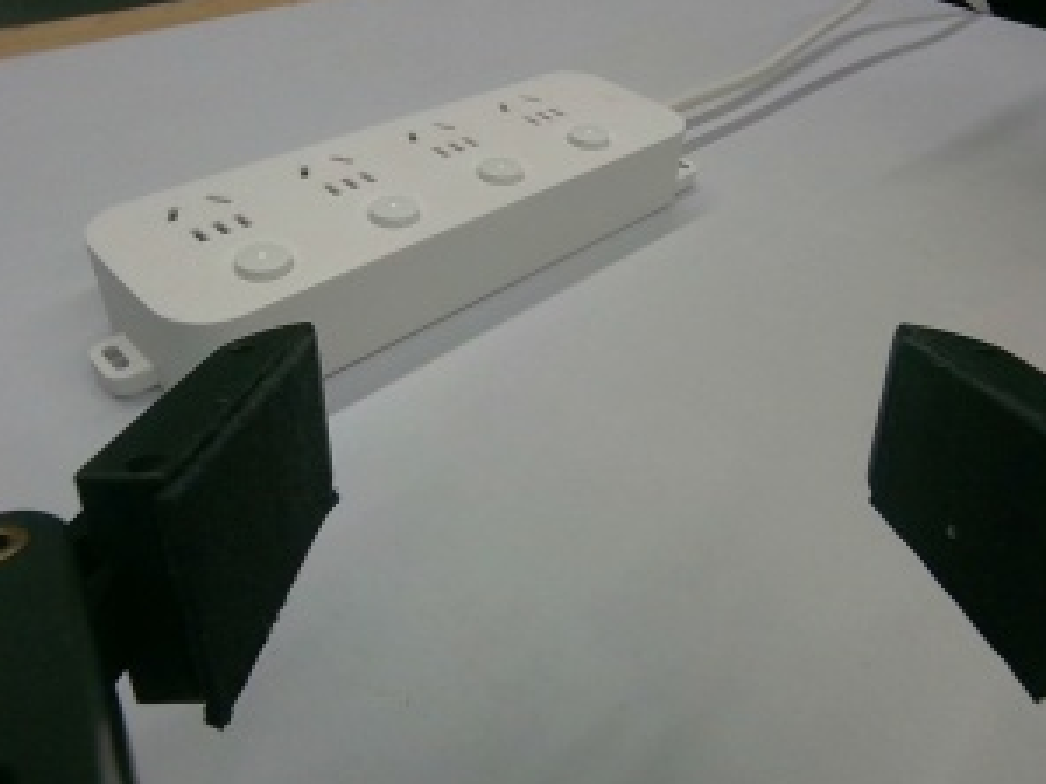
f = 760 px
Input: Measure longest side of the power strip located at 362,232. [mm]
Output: 197 mm
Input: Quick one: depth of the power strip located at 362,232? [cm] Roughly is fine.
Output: 21 cm
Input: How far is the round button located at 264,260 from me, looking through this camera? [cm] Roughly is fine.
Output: 20 cm
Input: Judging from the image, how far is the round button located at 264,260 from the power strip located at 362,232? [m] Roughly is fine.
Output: 0.03 m
